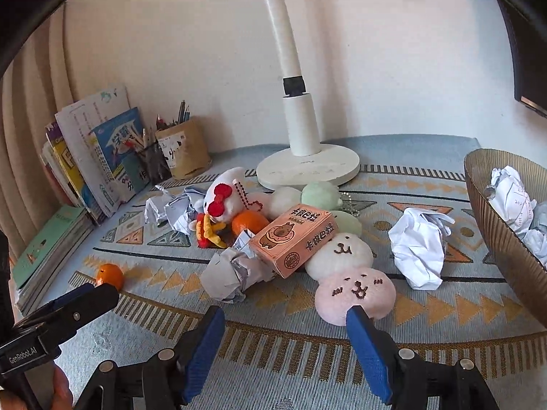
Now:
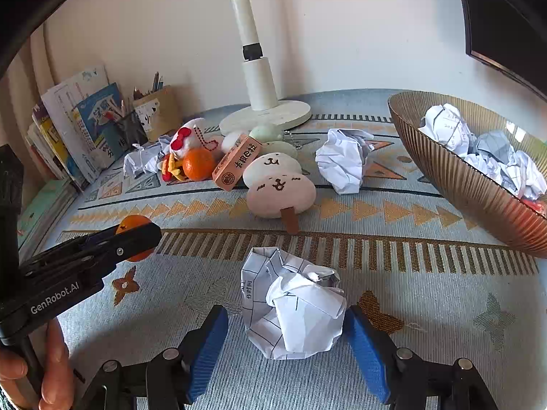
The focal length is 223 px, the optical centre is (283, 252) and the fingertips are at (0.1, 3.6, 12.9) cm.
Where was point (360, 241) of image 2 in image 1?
[437, 351]
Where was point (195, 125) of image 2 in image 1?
[235, 179]
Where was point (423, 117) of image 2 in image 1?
[490, 183]
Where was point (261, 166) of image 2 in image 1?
[331, 254]
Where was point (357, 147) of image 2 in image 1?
[438, 235]
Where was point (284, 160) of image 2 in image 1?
[357, 247]
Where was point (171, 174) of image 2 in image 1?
[209, 241]
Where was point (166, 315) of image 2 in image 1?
out of view
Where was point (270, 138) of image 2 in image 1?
[330, 205]
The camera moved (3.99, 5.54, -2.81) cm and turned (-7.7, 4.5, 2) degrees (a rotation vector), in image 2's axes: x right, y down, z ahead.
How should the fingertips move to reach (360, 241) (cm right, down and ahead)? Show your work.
Match in image 1: (437, 351)
Lens distortion: too large to triangulate
Depth ≈ 15.6 cm
Right of the camera = (x − centre x) × depth ÷ focal length = (360 − 283) × 15.6 ÷ 223 = 5.4 cm
Down from the camera = (y − centre y) × depth ÷ focal length = (241 − 252) × 15.6 ÷ 223 = -0.8 cm
Offset = (right, down, depth) − fingertips = (5.4, -0.8, 15.6) − (0.1, 3.6, 12.9) = (5.3, -4.4, 2.7) cm
Would closing now pinch that exact spot? no
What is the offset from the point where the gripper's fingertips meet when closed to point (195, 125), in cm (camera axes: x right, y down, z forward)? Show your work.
Match in image 1: (235, 179)
Lens distortion: too large to triangulate
Depth ≈ 21.5 cm
Right of the camera ≈ -10.4 cm
Down from the camera ≈ -14.9 cm
Offset = (right, down, depth) − fingertips = (-10.4, -14.9, 21.5) − (0.1, 3.6, 12.9) = (-10.5, -18.5, 8.6) cm
Would closing now pinch that exact spot? no
